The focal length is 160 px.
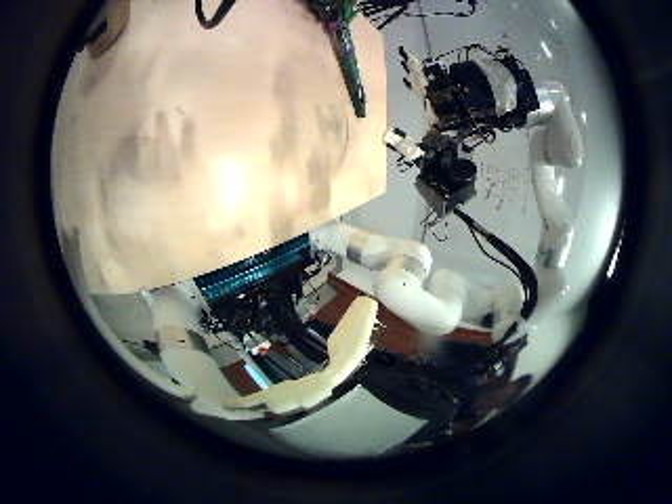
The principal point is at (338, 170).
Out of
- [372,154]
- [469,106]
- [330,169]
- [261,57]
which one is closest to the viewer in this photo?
[469,106]

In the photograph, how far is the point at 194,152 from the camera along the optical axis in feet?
0.616

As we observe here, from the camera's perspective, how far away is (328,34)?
36.2 centimetres

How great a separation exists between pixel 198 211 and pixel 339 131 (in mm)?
378

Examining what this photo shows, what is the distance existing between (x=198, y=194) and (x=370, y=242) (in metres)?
0.376

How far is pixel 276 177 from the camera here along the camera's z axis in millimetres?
307

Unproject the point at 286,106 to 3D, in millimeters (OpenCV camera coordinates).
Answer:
(-107, -133, 308)

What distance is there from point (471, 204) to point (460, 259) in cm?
42.5

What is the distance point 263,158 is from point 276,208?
0.351 ft

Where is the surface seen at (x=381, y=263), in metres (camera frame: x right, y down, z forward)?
(0.100, 0.219, 0.332)

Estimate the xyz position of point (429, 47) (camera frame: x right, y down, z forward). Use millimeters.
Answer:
(648, -875, 843)

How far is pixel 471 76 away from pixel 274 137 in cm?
32.6

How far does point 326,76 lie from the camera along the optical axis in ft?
1.250

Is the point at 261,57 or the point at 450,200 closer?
the point at 450,200

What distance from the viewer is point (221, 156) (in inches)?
8.79

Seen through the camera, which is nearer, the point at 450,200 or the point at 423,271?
the point at 450,200

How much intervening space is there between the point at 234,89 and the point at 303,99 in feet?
0.506

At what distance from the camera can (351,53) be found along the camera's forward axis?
1.228 feet

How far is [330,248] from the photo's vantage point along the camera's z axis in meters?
0.421

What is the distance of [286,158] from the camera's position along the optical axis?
0.322 meters

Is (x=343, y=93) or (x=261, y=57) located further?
(x=343, y=93)

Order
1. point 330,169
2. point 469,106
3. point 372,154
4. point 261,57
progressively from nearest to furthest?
point 469,106 < point 261,57 < point 330,169 < point 372,154

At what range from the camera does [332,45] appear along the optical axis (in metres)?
0.381
